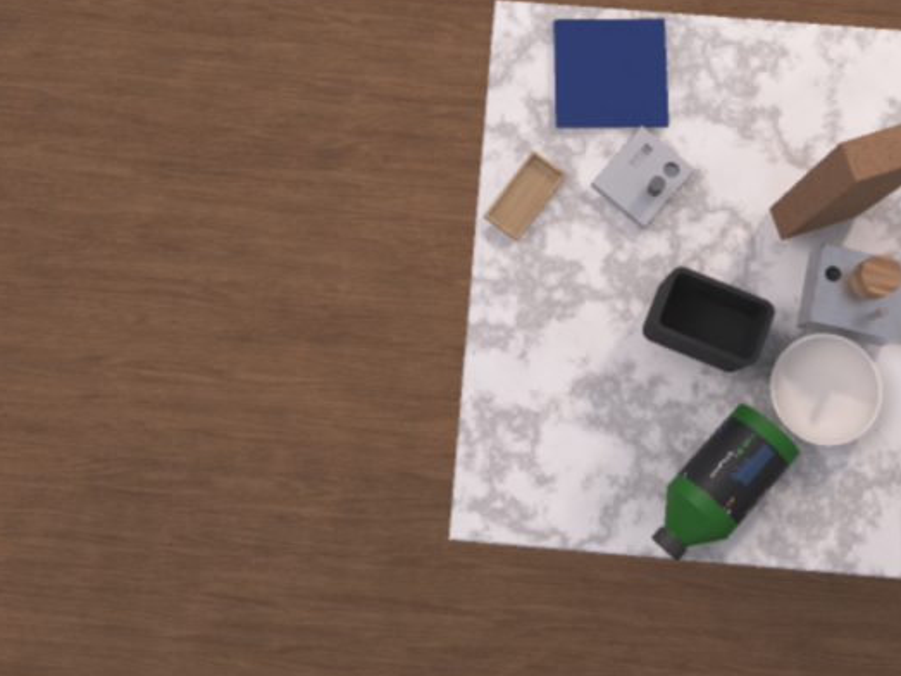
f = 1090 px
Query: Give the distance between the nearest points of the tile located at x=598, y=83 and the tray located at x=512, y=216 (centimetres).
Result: 3.3 cm
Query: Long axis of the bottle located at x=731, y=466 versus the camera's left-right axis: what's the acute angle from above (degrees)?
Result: 47°
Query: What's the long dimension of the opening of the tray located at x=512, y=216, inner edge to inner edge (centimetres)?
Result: 7.2 cm
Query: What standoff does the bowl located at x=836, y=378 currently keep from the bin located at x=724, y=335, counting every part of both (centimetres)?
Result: 2.3 cm
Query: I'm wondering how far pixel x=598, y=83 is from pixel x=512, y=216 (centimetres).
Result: 15.4 cm
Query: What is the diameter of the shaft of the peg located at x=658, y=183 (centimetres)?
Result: 1.4 cm
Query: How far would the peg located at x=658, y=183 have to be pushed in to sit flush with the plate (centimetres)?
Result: 2.1 cm
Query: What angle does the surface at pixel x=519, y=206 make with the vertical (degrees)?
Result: 90°
